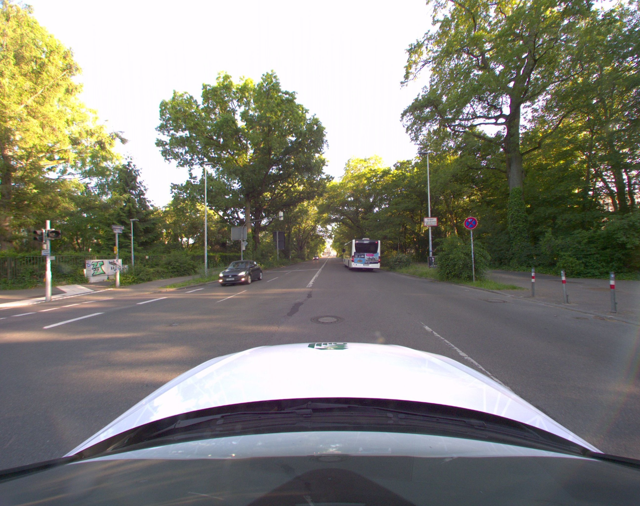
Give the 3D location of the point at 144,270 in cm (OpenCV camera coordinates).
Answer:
(-1173, 124, 1557)

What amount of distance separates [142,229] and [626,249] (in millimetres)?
33246

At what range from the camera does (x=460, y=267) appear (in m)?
12.2

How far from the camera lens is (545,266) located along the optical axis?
14.9 m

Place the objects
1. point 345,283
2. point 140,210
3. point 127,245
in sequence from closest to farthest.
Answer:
point 345,283, point 127,245, point 140,210

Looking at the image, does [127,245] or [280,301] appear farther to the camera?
[127,245]

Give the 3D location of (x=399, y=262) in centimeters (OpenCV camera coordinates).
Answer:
(681, 94, 2163)

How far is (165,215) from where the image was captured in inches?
1639

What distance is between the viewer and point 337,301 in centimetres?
782

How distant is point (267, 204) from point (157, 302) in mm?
23953

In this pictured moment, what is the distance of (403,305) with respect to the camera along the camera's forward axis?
23.0ft

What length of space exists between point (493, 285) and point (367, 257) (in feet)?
35.8

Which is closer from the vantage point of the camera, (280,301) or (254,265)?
(280,301)

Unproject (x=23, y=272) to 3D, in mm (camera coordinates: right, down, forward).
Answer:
(-19094, 1310, 15174)

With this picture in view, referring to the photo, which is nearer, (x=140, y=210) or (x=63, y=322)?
(x=63, y=322)

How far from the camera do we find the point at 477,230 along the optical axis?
22.7 meters

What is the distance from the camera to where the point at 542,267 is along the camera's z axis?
586 inches

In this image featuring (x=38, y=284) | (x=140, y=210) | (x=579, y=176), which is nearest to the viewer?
(x=38, y=284)

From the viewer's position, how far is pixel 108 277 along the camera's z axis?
16.8m

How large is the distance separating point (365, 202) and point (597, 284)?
26134mm

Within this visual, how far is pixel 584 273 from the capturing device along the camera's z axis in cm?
1219

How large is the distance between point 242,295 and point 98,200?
1637 cm

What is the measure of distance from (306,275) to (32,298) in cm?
1430
